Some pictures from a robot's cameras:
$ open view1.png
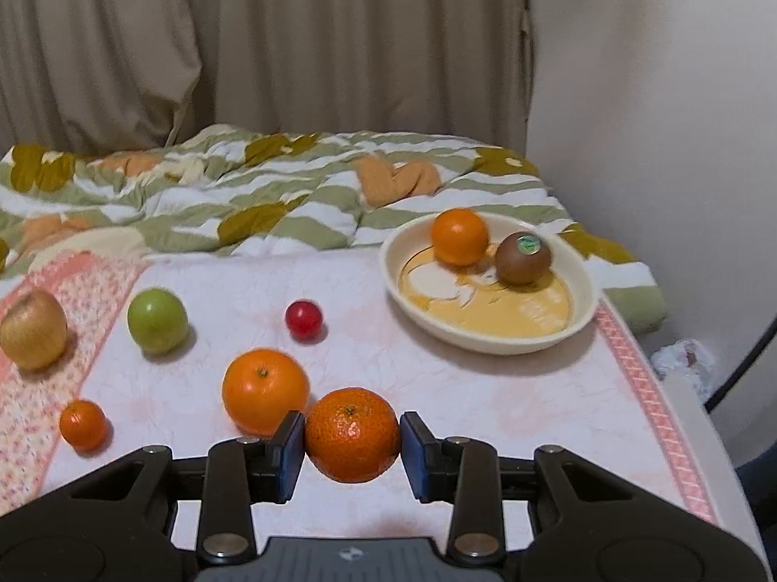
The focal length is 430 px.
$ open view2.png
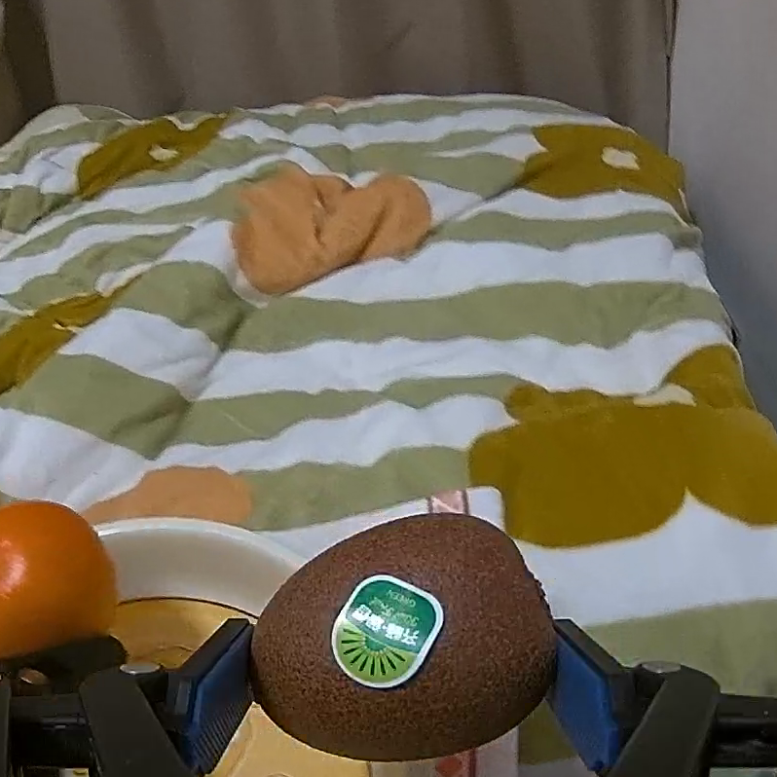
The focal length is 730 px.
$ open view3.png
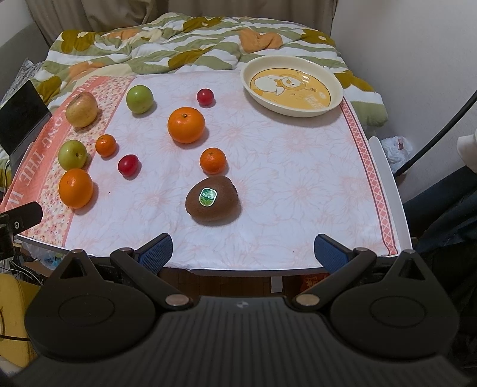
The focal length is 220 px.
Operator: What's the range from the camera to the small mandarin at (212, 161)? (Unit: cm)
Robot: ~29.2 centimetres
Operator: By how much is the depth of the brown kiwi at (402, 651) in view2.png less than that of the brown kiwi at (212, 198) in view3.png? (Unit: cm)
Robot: 13.0 centimetres
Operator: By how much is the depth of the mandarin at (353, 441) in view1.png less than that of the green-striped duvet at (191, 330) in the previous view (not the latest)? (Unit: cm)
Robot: 54.5 centimetres
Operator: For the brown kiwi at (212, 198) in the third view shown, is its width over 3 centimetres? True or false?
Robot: True
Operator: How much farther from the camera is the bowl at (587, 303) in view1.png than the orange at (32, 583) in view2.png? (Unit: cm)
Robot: 13.7 centimetres
